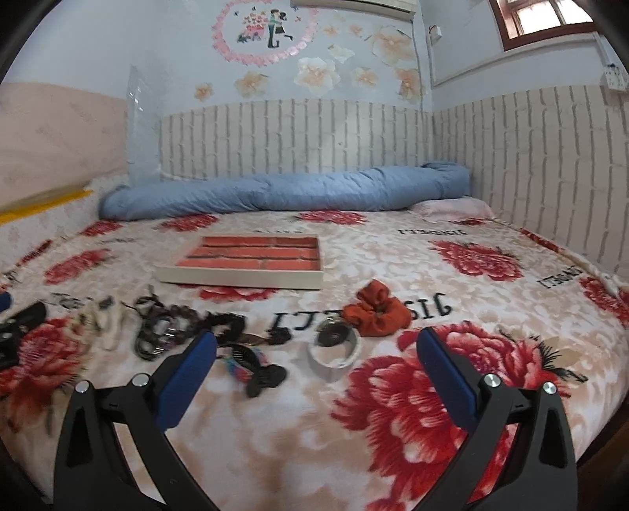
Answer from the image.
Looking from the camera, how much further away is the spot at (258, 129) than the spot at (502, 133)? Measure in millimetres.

540

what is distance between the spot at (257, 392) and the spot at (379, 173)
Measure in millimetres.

1124

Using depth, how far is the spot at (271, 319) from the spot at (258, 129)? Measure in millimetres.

1319

